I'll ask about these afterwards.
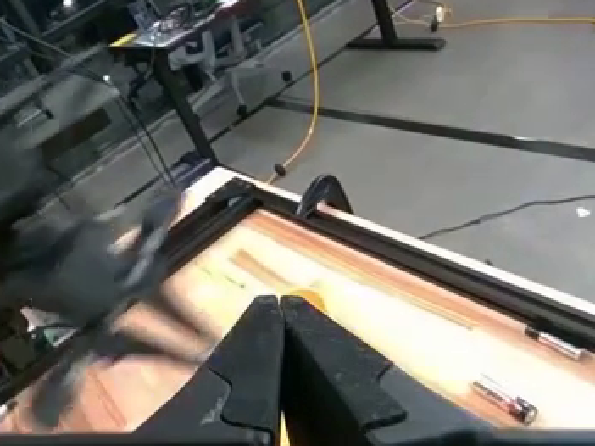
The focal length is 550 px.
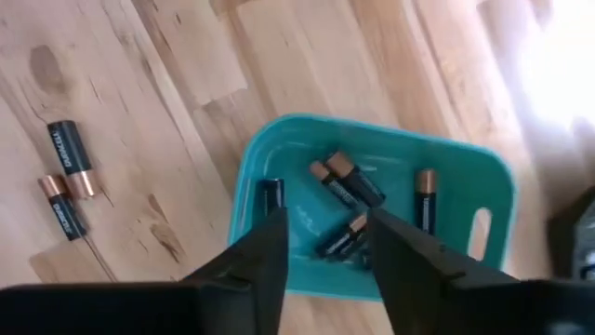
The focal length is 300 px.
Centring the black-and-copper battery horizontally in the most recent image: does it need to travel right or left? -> Right
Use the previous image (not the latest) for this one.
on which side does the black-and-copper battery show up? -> Right
